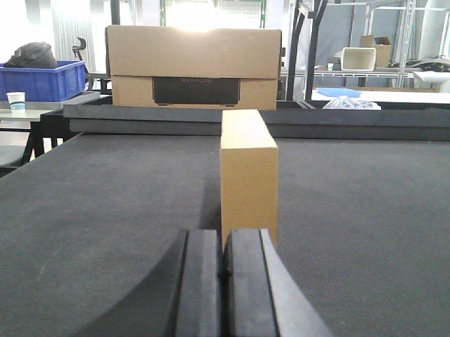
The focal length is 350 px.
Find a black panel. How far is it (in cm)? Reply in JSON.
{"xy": [197, 91], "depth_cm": 100.3}
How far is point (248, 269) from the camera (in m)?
0.092
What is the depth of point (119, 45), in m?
0.943
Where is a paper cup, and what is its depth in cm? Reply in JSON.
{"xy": [15, 100], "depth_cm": 146.1}
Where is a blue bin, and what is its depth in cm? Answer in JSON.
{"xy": [43, 76], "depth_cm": 158.2}
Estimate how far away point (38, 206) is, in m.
0.548
